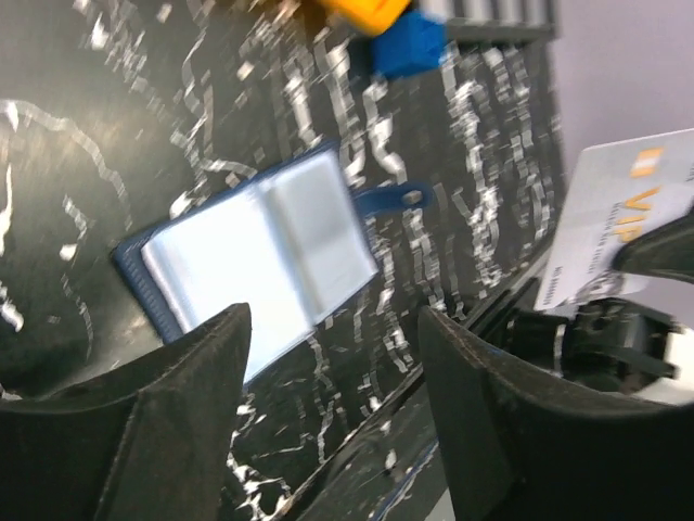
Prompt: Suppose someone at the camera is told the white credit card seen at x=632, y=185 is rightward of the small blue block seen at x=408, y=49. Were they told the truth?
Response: yes

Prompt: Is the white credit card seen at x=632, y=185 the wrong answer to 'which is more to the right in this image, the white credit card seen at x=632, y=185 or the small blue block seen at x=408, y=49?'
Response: no

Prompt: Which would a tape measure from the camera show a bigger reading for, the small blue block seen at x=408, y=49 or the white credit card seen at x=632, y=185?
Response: the small blue block

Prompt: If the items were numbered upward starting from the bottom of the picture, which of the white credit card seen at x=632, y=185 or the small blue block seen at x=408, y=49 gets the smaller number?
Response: the white credit card

